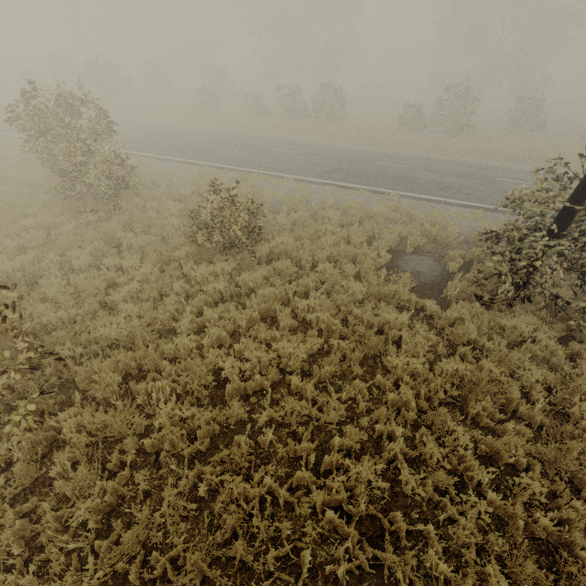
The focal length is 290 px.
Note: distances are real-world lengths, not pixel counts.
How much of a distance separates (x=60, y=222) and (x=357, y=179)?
11.5 metres

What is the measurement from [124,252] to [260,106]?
2075 cm

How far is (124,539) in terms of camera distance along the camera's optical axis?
3.15 metres

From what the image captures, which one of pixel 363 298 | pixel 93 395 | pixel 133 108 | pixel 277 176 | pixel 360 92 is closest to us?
pixel 93 395

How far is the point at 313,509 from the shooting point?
3969 millimetres

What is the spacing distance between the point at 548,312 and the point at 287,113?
84.5 feet

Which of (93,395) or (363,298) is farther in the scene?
(363,298)

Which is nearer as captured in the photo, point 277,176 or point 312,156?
point 277,176

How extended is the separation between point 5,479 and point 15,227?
316 inches

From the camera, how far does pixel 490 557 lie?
3666mm

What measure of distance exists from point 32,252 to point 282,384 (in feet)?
24.2

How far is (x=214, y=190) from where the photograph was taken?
7602mm

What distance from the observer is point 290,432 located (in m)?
4.76

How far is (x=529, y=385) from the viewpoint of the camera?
5523 millimetres

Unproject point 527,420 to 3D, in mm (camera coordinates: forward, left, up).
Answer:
(4836, -3876, -2108)

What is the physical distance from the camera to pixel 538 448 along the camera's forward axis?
4.38m

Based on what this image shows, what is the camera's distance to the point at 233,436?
184 inches

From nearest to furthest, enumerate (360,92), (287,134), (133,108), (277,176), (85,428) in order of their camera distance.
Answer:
1. (85,428)
2. (277,176)
3. (287,134)
4. (133,108)
5. (360,92)

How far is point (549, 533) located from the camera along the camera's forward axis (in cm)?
376

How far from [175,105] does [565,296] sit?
3272cm

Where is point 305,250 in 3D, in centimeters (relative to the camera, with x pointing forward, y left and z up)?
(851, -36, 124)

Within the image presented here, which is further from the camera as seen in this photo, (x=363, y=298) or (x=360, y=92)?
(x=360, y=92)
